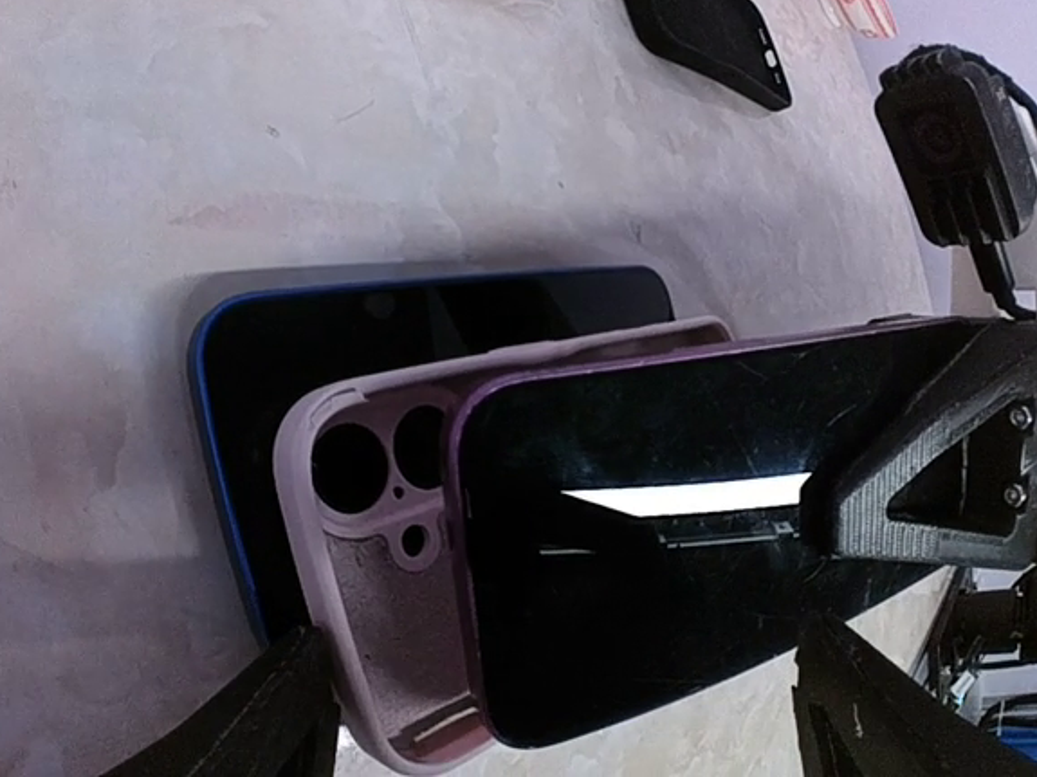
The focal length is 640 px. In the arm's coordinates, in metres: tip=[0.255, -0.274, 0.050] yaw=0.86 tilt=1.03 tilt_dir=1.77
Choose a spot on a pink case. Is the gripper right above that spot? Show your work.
Pink case: at (383, 597)
Spot straight below the gripper: (542, 657)
Gap right in the picture ≈ -0.017 m
Gap up in the picture ≈ 0.009 m
Picture right, in the arm's axes = (cos(yaw), sin(yaw)) = (cos(0.86), sin(0.86)) = (0.652, 0.758)
Picture up, in the arm's axes = (-sin(yaw), cos(yaw)) = (-0.758, 0.652)
Move = gap right × picture right + gap up × picture up = -0.017 × (0.652, 0.758) + 0.009 × (-0.758, 0.652) = (-0.018, -0.007) m
Target = tip + move = (0.255, -0.274) + (-0.018, -0.007) = (0.237, -0.281) m
Length of the move = √((-0.018)² + (-0.007)²) = 0.019 m
Lined up (within 0.02 m)? 0.019 < 0.02, so yes
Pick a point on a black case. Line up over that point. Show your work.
Black case: at (691, 18)
Spot straight below the gripper: (542, 657)
Gap right in the picture ≈ 0.131 m
Gap up in the picture ≈ 0.250 m
Picture right, in the arm's axes = (cos(yaw), sin(yaw)) = (cos(0.86), sin(0.86)) = (0.652, 0.758)
Picture up, in the arm's axes = (-sin(yaw), cos(yaw)) = (-0.758, 0.652)
Move = gap right × picture right + gap up × picture up = 0.131 × (0.652, 0.758) + 0.250 × (-0.758, 0.652) = (-0.104, 0.262) m
Target = tip + move = (0.255, -0.274) + (-0.104, 0.262) = (0.151, -0.012) m
Length of the move = √((-0.104)² + 0.262²) = 0.282 m
Lined up before the move (within 0.02 m)? 0.282 ≥ 0.02, so no
